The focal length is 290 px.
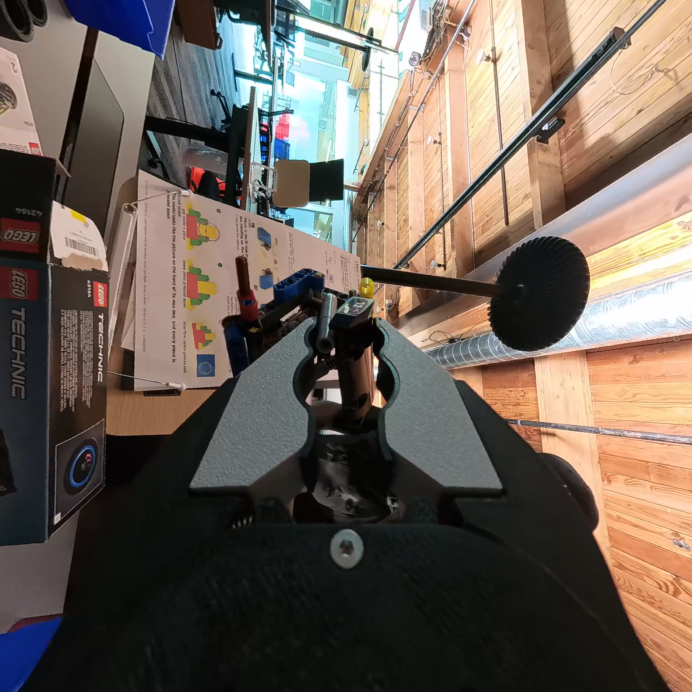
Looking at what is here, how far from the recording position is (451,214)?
3.64 metres

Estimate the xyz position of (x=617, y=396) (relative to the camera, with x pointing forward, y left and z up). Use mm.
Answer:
(2113, -1974, -366)

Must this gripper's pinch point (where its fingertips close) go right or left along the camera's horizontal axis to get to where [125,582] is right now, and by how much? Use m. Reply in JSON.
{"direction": "left", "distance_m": 0.037}

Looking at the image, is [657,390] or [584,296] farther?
[657,390]

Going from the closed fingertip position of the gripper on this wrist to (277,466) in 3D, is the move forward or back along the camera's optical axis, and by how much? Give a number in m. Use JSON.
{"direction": "back", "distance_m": 0.086}

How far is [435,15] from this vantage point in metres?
4.11

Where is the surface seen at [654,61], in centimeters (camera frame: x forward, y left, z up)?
(200.8, -213.3, 196.6)

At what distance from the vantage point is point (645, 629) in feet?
6.20

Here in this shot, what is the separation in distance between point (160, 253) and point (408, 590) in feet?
1.46

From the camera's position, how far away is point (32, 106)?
33.1 centimetres

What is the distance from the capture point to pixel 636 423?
1992 mm

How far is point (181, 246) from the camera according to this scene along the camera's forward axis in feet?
1.30

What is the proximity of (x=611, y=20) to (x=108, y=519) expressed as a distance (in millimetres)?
4232

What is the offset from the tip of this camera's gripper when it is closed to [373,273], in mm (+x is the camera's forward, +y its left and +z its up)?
(754, -87, 211)

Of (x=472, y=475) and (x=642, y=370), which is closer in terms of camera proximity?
(x=472, y=475)

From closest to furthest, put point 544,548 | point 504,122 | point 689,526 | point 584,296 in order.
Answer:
point 544,548
point 584,296
point 689,526
point 504,122

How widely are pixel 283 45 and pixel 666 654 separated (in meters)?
8.02

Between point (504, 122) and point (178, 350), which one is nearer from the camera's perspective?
point (178, 350)

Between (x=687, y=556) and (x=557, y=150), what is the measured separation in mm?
3177

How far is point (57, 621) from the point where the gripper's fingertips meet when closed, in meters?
0.46

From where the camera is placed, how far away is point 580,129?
249.8 cm

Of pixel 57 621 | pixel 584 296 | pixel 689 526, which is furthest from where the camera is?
pixel 689 526

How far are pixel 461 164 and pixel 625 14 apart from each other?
184.4cm

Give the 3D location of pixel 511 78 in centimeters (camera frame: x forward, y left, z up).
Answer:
(329.7, -188.1, 304.4)

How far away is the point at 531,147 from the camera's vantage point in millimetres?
2641

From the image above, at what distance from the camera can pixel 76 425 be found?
22.1 centimetres

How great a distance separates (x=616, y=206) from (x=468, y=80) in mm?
4187
